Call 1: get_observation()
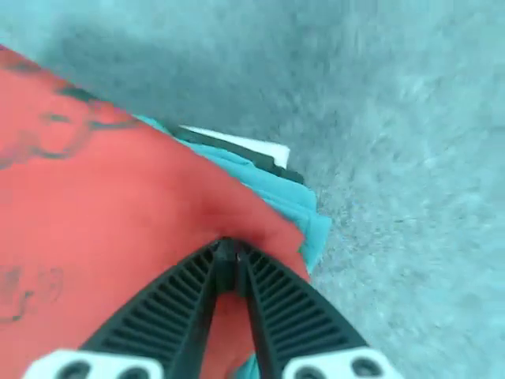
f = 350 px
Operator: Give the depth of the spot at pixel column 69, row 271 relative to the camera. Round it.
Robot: About 14 cm.
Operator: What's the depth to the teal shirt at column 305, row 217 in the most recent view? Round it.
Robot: About 15 cm.
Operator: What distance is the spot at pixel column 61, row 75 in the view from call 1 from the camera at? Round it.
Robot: About 18 cm.
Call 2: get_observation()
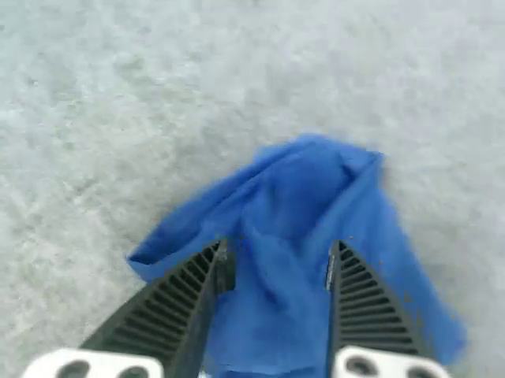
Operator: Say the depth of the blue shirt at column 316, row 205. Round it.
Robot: About 22 cm.
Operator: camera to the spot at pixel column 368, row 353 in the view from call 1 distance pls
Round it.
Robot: About 8 cm.
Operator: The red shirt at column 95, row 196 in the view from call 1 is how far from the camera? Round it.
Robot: About 14 cm.
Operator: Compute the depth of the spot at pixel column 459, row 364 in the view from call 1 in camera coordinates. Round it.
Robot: About 21 cm.
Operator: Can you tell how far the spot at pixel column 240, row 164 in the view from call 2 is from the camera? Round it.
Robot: About 24 cm.
